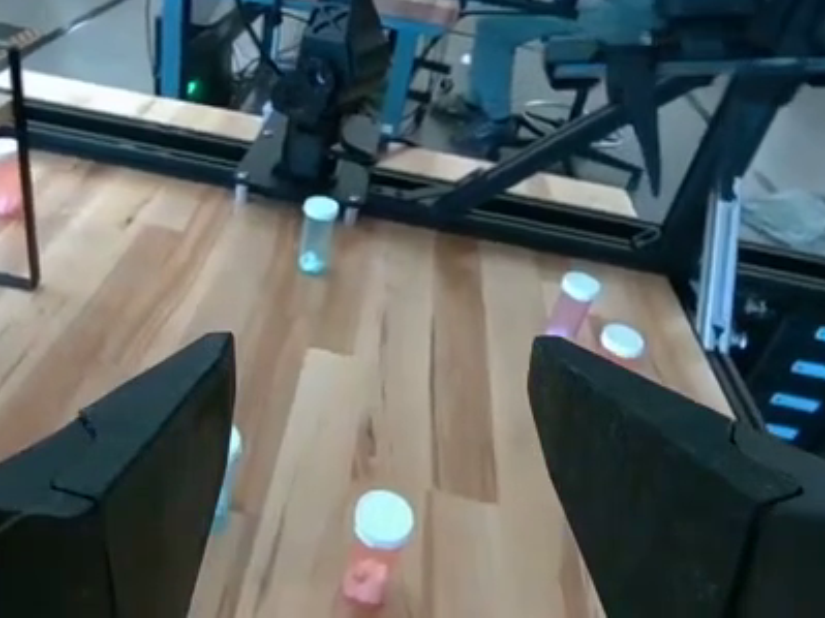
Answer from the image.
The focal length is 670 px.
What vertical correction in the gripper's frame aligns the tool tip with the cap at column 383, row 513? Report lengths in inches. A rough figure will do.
down by 6 in

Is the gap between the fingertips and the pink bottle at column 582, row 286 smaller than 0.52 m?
yes

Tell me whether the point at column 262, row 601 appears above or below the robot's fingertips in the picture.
below

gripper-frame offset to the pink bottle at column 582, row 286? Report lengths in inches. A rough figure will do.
right by 7 in, down by 5 in, forward by 14 in

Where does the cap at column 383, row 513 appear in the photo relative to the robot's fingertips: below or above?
below

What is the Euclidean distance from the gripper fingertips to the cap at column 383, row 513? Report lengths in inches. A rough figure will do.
around 9 in

